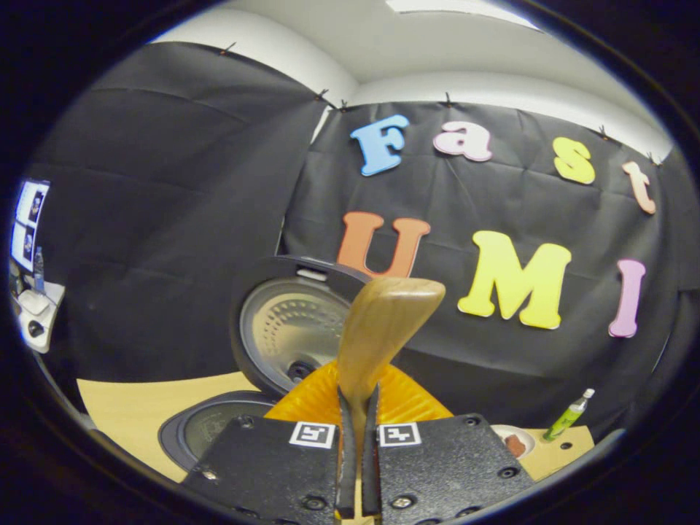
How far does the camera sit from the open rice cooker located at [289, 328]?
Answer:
0.25 meters
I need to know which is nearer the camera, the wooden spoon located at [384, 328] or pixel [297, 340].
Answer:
The wooden spoon located at [384, 328]
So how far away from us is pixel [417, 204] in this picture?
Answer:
0.74 meters
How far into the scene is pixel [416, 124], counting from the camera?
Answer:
0.80 meters
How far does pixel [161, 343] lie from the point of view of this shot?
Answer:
0.59 meters
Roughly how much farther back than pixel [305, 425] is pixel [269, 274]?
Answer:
0.17 meters
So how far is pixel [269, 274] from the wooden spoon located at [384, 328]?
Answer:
0.17 meters
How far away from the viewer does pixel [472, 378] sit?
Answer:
0.54 meters
